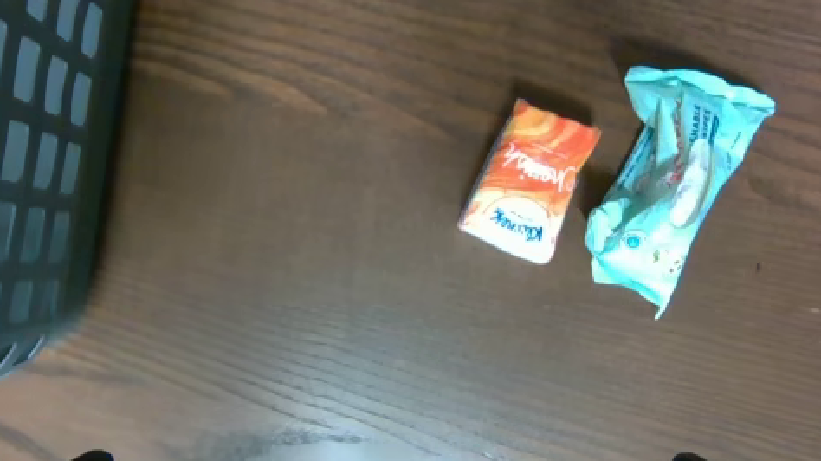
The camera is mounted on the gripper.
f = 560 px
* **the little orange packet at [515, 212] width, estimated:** 4.6 cm
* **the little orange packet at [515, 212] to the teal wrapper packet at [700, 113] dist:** 10.0 cm
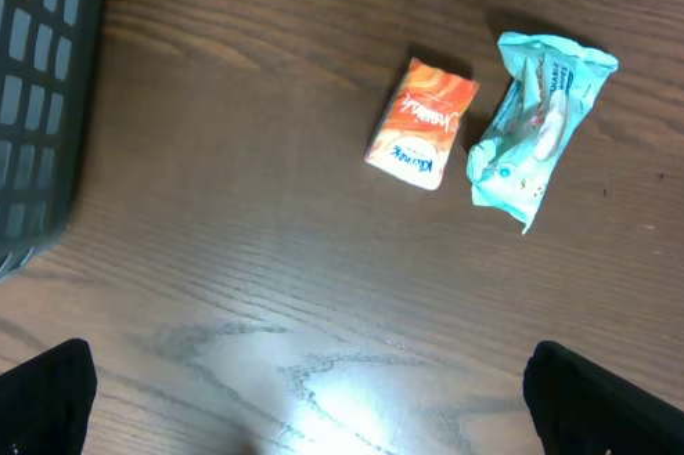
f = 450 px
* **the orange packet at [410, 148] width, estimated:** 4.6 cm
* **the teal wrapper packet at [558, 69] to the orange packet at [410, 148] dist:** 10.0 cm
